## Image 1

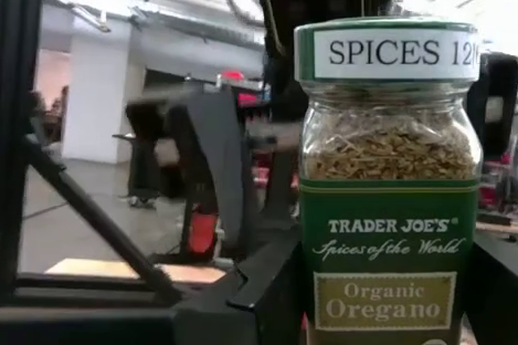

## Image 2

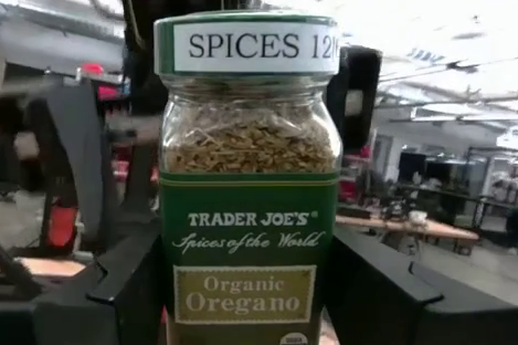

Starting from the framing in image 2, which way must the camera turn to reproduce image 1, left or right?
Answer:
left
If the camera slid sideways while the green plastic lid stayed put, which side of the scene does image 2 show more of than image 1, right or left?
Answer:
right
